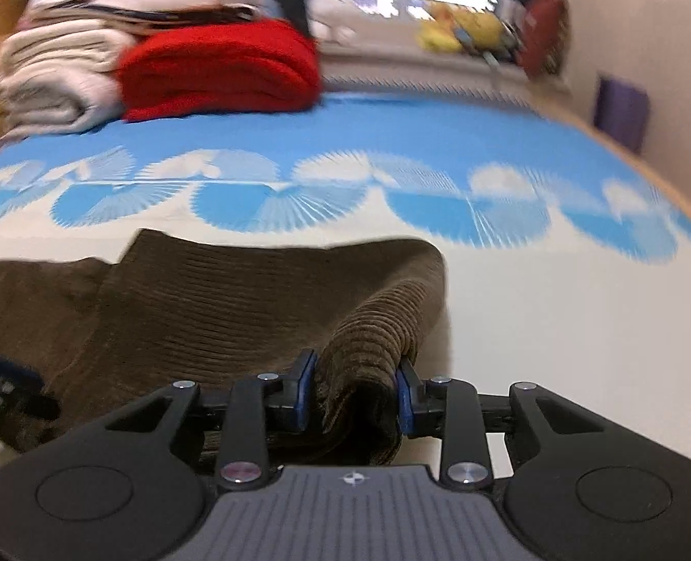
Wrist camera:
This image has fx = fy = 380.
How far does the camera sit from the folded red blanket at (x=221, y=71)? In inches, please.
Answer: 33.0 inches.
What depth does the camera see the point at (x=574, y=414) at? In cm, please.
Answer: 7.1 centimetres.
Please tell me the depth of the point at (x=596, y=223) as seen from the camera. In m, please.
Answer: 0.542 metres.
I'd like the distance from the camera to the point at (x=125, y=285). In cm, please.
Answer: 30.5 centimetres.
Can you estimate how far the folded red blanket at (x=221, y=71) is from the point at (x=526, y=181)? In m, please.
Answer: 0.773 metres.
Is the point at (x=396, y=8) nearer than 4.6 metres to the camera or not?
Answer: Yep.
